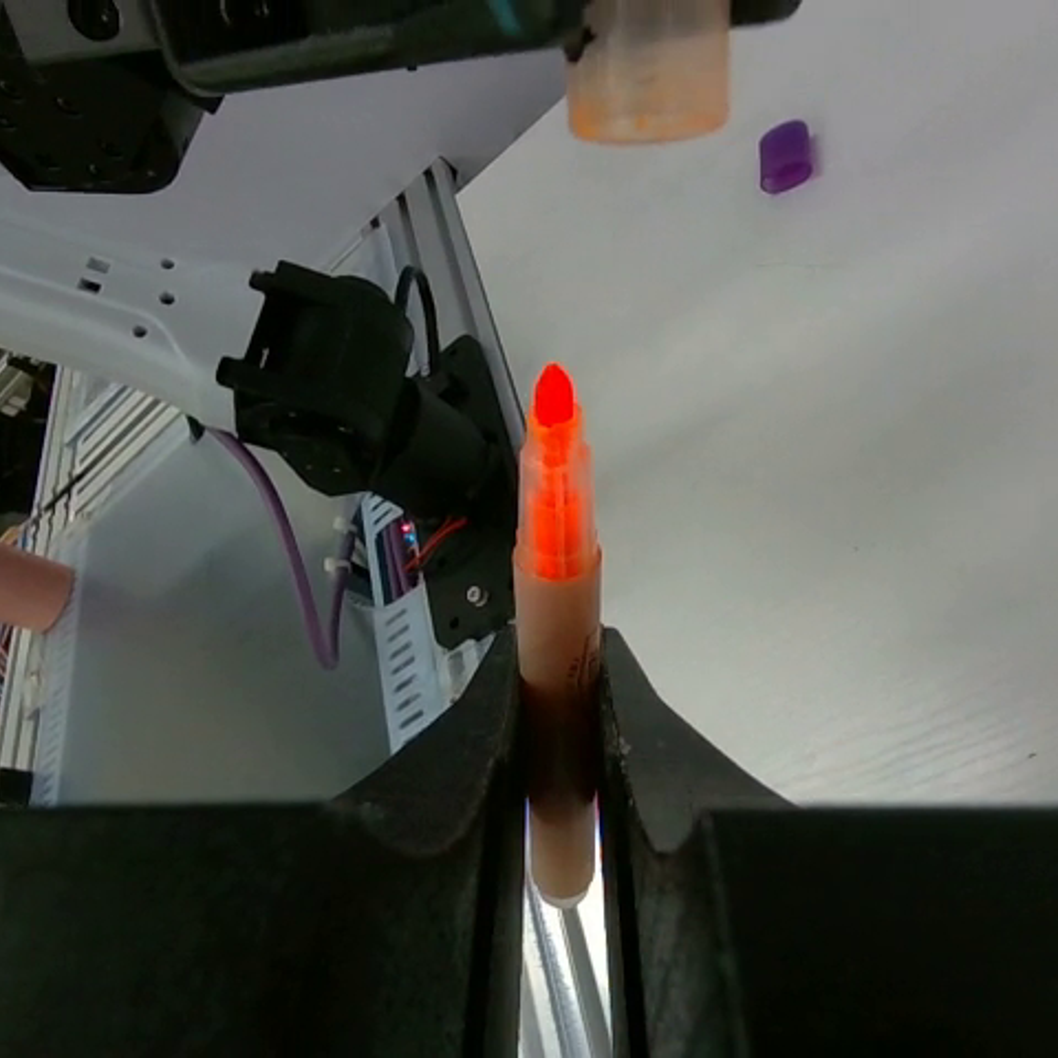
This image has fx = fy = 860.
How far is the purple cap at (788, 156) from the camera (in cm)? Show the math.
Real size ~ 2.7 cm
Edge pixels: (761, 159), (816, 155)
Size in the image = sqrt((816 - 761)**2 + (159 - 155)**2) = 55 px
Depth = focal length * real size / size in the image = 860 * 2.7 / 55 = 42.2 cm
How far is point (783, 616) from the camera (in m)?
0.34
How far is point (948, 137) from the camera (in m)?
0.39
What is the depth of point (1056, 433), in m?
0.31
